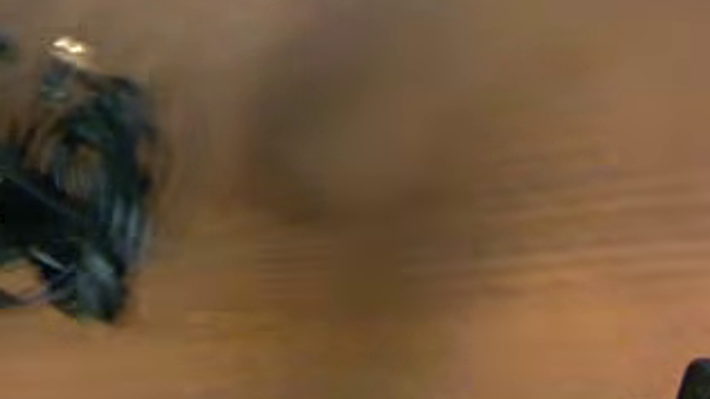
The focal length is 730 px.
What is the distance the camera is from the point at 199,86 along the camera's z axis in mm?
483

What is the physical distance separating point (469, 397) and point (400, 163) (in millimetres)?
121

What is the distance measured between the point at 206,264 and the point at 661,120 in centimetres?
25.5

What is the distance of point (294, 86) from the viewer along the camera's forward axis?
43.7 cm

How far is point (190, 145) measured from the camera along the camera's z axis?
469mm

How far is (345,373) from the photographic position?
1.176ft

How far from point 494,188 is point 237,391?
0.169 meters

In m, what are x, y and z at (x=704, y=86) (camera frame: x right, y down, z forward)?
(0.147, -0.048, 0.311)

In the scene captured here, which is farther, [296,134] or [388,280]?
[296,134]

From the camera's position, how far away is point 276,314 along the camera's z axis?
391 mm

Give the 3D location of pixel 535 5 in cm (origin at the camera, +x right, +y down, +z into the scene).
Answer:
(9.1, -9.8, 36.7)

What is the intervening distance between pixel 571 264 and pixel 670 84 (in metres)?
0.090

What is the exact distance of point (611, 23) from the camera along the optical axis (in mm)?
342

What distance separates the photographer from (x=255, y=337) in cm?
39.3

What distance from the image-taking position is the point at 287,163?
1.380 ft

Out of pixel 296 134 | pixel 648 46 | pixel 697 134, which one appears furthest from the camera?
pixel 296 134

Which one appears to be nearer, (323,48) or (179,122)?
(323,48)

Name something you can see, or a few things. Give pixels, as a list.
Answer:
- cables (89, 210)
